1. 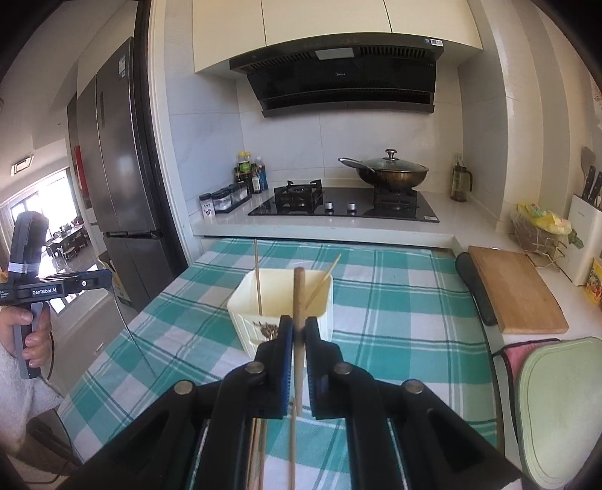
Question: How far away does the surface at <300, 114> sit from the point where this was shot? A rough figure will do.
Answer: 1.09 m

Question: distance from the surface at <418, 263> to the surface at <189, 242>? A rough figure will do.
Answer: 0.91 m

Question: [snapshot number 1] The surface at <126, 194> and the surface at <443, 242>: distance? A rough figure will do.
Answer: 1.43 m

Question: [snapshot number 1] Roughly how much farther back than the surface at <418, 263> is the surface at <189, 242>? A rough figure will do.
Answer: 0.34 m

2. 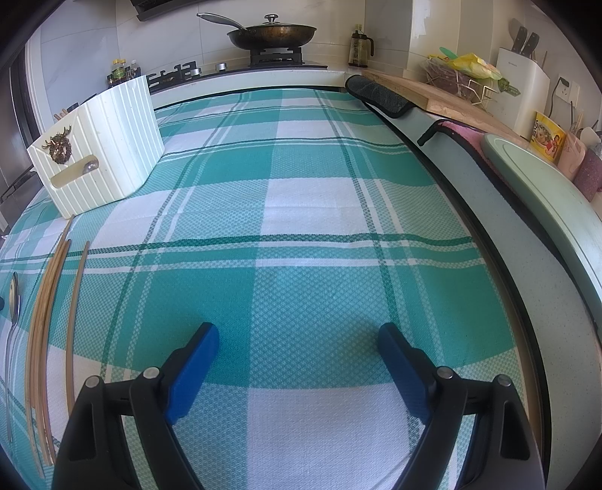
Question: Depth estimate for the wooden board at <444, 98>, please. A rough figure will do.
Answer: 0.23 m

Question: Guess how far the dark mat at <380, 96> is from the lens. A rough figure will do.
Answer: 0.29 m

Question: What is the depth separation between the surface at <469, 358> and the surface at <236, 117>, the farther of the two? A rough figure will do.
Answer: 0.24 m

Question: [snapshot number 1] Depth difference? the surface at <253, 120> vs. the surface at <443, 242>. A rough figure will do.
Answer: 0.53 m

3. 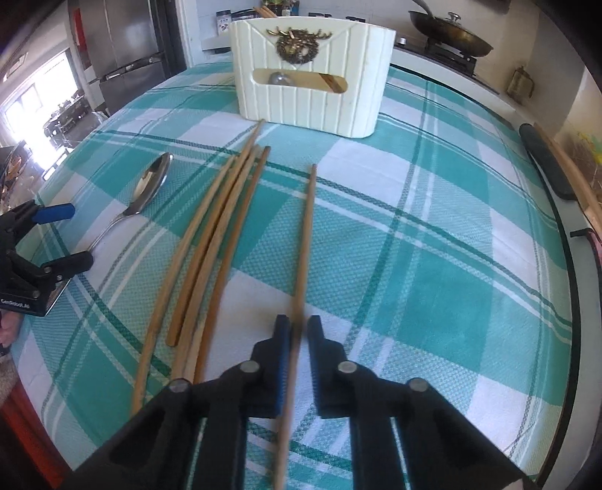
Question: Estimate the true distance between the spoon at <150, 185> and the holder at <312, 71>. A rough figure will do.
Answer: 0.18 m

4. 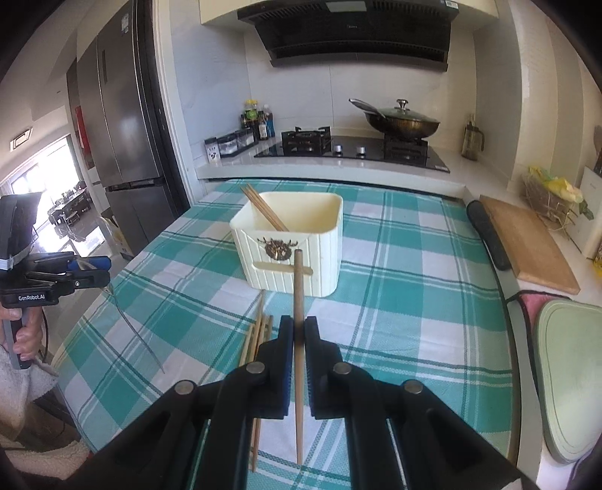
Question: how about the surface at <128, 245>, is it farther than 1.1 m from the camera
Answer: yes

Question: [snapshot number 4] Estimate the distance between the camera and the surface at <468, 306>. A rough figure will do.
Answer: 0.32 m

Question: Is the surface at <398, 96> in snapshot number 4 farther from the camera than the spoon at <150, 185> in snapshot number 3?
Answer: yes

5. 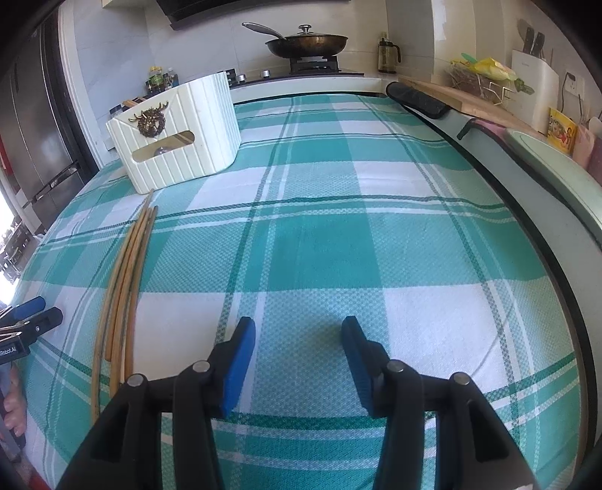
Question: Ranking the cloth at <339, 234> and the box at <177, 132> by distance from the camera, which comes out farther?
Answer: the box

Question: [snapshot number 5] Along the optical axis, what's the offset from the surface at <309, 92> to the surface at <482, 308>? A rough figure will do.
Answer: -0.43 m

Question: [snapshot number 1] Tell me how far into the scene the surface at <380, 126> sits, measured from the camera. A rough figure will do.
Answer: 1.00 m

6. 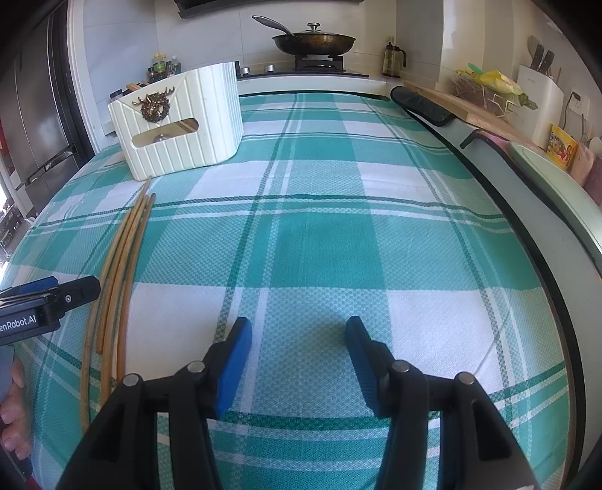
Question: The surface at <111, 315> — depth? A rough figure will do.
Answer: 0.12 m

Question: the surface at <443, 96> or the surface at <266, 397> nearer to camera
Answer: the surface at <266, 397>

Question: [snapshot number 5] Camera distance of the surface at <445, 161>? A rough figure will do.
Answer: 0.24 m

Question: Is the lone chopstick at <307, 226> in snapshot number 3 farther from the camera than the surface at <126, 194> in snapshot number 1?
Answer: no

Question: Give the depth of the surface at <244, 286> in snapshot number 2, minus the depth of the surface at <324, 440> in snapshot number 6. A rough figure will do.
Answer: 0.05 m

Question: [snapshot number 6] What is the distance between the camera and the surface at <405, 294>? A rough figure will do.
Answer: 0.13 m

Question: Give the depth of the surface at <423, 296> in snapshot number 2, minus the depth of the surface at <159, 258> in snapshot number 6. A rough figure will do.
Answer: -0.04 m

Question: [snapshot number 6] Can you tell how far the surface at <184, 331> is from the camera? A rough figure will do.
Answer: 0.12 m

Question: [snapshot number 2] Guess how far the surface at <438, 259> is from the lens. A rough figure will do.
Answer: 0.15 m

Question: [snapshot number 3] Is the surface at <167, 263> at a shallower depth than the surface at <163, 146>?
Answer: yes

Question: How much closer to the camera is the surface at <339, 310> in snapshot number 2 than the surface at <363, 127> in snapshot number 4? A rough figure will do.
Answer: 0.94 m

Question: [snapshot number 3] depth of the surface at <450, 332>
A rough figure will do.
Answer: 0.12 m

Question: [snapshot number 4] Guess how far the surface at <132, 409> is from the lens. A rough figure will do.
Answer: 0.23 m

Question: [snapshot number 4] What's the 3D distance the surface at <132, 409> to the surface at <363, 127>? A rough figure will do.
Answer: 1.40 m

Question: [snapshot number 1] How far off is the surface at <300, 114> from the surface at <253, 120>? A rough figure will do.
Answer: 0.29 m

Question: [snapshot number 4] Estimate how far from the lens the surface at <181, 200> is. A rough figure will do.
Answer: 0.94 m

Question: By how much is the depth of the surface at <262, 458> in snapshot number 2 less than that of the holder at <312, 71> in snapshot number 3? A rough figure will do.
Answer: 0.08 m

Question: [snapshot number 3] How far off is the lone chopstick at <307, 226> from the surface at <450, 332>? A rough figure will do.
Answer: 0.12 m

